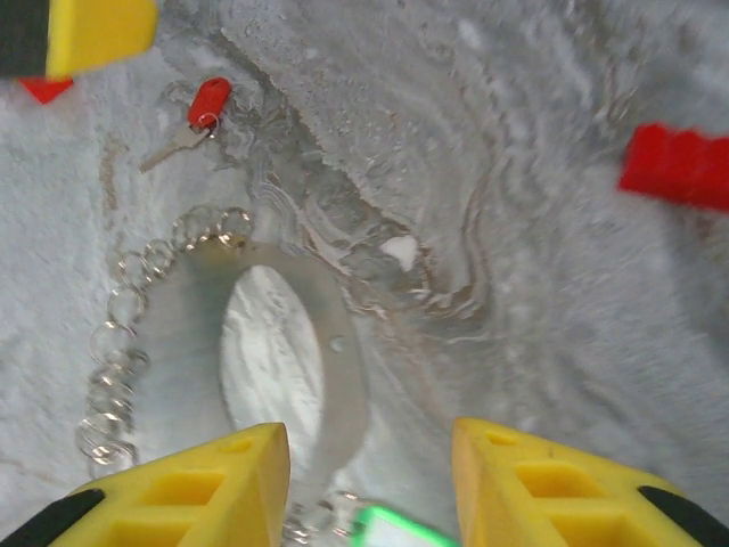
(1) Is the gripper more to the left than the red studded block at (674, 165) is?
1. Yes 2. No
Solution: 1.
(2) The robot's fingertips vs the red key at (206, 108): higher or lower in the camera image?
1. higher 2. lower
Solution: 2.
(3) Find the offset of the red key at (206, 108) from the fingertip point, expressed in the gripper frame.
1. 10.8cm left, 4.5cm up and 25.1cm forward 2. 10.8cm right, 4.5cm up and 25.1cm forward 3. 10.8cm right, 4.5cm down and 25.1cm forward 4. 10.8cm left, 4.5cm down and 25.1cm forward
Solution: 1.
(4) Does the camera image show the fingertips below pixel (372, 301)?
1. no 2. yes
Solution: 2.
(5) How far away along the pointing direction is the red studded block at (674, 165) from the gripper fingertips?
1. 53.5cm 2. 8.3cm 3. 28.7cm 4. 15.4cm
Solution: 4.
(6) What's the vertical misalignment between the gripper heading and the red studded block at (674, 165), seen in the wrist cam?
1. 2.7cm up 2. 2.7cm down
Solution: 1.
